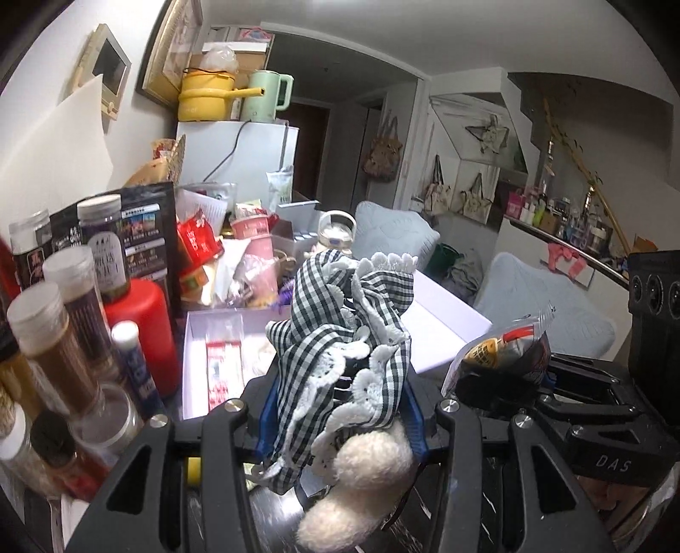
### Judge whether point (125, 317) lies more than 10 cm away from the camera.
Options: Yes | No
Yes

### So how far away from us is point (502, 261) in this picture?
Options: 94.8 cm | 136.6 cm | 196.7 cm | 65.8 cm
65.8 cm

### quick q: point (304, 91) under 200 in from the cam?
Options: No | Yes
Yes

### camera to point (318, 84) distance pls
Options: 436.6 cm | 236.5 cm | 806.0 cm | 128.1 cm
236.5 cm

